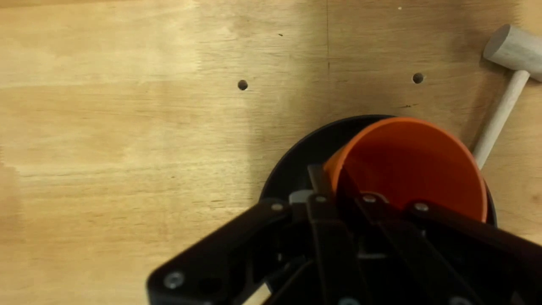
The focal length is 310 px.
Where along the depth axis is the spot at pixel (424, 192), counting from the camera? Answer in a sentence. The range from the camera to the spot at pixel (424, 192) is 19.3 centimetres.
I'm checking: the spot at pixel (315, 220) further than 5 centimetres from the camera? Yes
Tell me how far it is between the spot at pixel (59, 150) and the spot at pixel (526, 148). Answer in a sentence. A string stretched from the spot at pixel (59, 150) to the spot at pixel (526, 148) would measure 43.9 centimetres.
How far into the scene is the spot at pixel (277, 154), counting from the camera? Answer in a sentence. The camera is separated from the spot at pixel (277, 154) by 29.2 centimetres.
